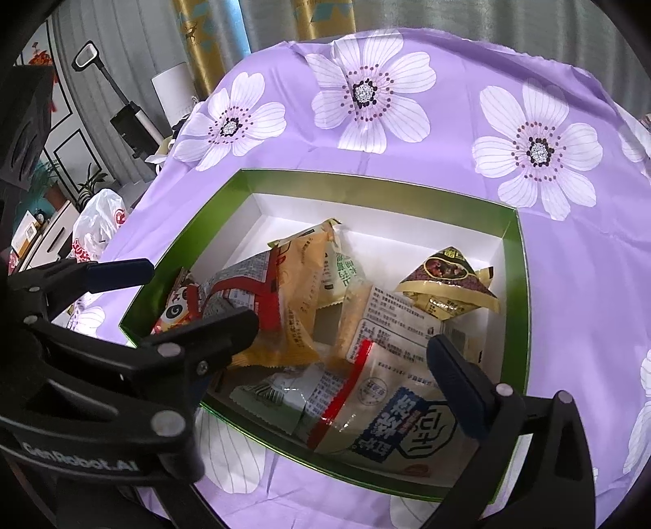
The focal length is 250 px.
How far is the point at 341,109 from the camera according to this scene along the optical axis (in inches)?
14.13

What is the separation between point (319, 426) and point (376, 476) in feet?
0.144

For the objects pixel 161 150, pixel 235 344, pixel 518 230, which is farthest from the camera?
pixel 161 150

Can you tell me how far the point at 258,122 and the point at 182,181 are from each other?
7.57 inches

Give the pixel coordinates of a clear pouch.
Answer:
(382,407)

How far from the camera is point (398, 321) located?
5.81 inches

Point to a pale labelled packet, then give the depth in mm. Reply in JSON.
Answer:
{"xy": [390, 318], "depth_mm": 147}

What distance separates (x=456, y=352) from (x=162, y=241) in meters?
0.361

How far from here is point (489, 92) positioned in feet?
0.816

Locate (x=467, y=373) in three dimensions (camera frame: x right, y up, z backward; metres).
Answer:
(0.050, -0.038, -0.073)

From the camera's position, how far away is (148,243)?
30.3 cm

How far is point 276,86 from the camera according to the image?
380 mm

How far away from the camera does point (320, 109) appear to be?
37.8 cm

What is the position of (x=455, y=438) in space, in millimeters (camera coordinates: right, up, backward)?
(81, -108, -113)

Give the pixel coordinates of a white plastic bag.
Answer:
(97,228)

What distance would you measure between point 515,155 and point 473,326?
0.292m

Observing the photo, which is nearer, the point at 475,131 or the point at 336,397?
the point at 336,397

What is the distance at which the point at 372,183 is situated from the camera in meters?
0.199

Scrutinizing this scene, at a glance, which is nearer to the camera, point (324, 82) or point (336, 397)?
point (336, 397)

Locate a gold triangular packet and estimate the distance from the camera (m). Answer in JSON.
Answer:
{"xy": [451, 285], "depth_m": 0.150}

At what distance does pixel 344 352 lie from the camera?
0.131 m
